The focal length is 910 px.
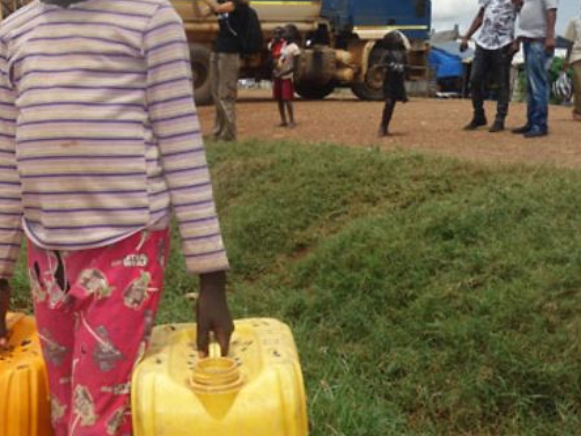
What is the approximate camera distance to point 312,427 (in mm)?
2823

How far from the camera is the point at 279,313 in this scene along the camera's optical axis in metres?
4.40

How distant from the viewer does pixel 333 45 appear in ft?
51.9

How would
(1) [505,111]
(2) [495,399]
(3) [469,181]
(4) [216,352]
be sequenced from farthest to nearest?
(1) [505,111] > (3) [469,181] > (2) [495,399] > (4) [216,352]

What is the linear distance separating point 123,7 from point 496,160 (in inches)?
175

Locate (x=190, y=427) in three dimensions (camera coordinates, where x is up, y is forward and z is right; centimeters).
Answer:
(-38, 167, -18)

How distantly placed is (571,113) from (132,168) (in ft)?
35.9

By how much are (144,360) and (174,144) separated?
44 centimetres

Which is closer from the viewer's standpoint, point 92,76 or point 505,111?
point 92,76

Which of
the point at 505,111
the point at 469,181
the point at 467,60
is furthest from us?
the point at 467,60

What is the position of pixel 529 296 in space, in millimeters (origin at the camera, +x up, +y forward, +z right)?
(-310, 3811, 933)

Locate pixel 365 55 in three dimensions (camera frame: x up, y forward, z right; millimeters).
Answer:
(2745, 15758, 1243)

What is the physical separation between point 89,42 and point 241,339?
68cm

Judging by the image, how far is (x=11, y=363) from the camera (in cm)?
194

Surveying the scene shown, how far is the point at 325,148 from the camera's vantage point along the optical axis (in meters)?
6.91

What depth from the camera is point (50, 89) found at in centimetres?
179

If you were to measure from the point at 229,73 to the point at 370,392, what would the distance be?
4977 millimetres

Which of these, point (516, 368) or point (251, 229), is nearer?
point (516, 368)

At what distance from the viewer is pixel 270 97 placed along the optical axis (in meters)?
16.7

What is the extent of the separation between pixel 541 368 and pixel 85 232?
2.18 m

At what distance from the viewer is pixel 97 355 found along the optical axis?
5.91ft

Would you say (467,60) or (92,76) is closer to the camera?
(92,76)

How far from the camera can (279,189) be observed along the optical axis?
613 cm
